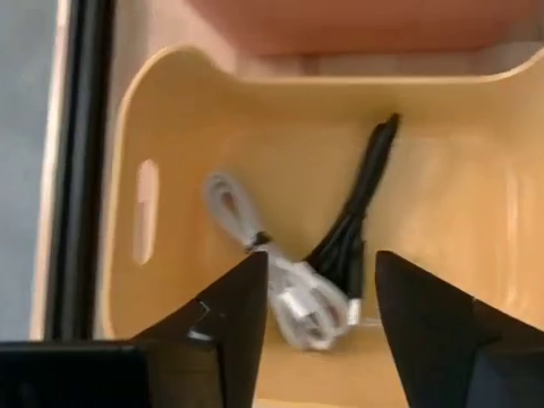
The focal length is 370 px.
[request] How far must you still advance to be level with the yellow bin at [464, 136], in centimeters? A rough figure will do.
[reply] 11
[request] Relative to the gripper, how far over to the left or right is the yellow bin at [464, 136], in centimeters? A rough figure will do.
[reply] right: 9
